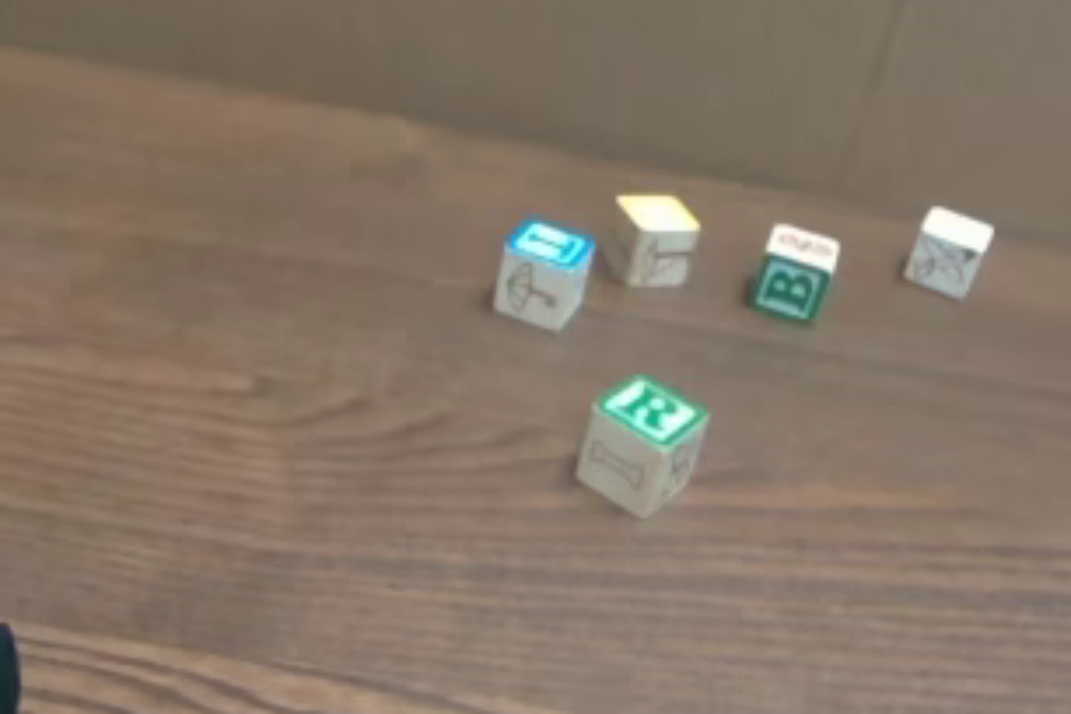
required jaw opening for the blue-lettered cube at (544, 253): 3.5 centimetres
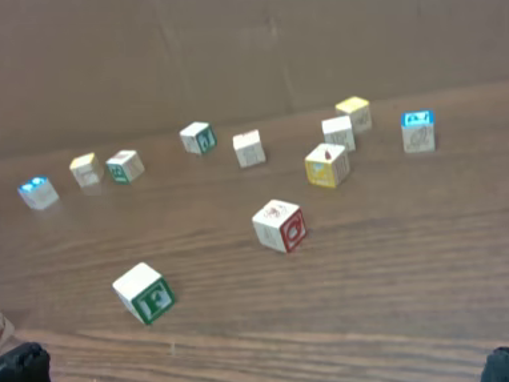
required jaw opening for the pale cube at (143, 290): 3.2 centimetres
